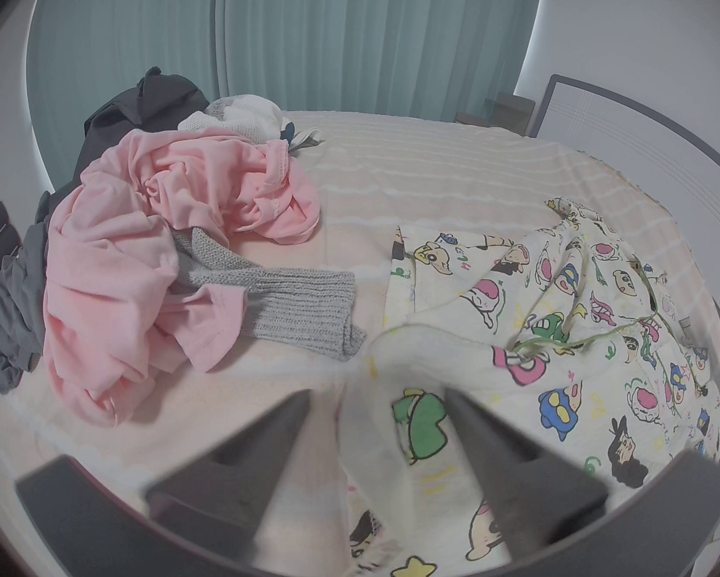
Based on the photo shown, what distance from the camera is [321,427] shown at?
112mm

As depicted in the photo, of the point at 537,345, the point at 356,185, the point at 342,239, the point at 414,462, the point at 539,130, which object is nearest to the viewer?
the point at 414,462

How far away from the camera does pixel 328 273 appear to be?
0.156m

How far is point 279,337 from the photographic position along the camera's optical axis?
13.9 centimetres

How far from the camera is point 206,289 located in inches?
4.65

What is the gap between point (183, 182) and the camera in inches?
4.91

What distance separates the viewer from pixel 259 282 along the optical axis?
144 mm

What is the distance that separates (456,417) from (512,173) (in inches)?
23.30

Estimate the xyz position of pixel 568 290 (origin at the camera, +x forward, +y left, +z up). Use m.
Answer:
(0.168, -0.205, -0.004)

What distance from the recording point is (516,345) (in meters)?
0.136

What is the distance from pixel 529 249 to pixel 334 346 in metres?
0.201

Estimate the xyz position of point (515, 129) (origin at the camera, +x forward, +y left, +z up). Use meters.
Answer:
(0.992, -0.944, 0.968)

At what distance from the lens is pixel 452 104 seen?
3.522 ft

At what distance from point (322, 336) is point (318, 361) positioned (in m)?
0.019

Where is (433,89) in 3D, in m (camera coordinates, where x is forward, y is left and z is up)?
(0.959, -0.403, 1.129)

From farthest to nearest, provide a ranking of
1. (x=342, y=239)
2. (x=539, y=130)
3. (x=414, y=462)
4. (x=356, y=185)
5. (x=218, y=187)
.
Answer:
(x=539, y=130) > (x=356, y=185) > (x=342, y=239) > (x=218, y=187) > (x=414, y=462)

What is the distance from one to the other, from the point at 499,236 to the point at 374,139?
40.5 centimetres

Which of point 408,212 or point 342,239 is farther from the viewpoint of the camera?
point 408,212

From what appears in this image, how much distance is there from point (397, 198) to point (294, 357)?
23.6 cm

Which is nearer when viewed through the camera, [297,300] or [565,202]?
[297,300]

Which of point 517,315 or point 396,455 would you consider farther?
point 517,315

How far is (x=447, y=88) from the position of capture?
38.60 inches

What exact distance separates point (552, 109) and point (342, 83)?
1.154m
